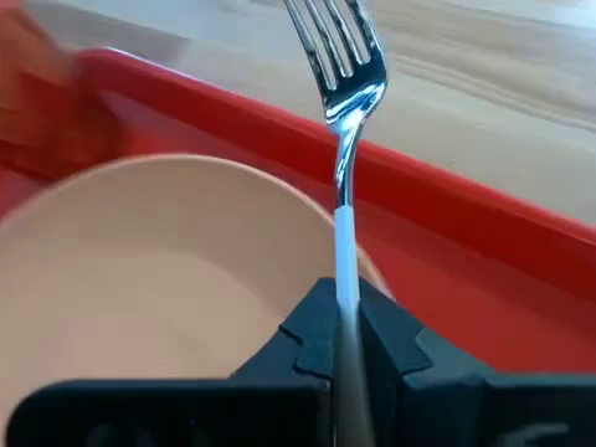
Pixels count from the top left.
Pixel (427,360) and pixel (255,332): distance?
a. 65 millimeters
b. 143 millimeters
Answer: b
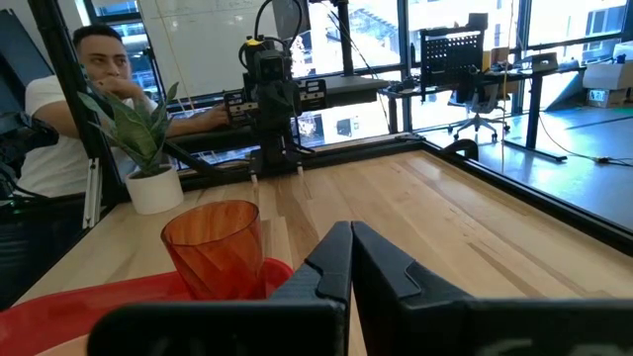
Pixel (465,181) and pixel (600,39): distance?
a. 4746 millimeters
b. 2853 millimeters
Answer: a
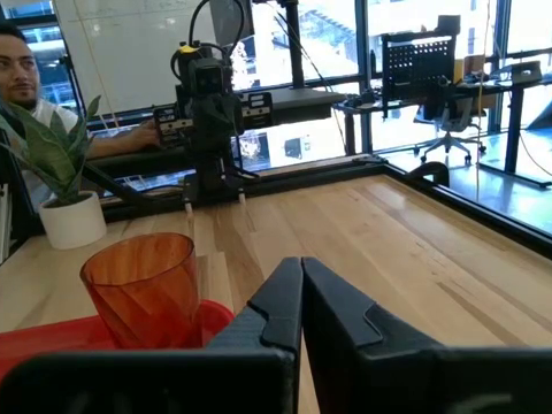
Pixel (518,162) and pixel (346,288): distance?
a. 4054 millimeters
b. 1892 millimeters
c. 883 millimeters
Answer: a
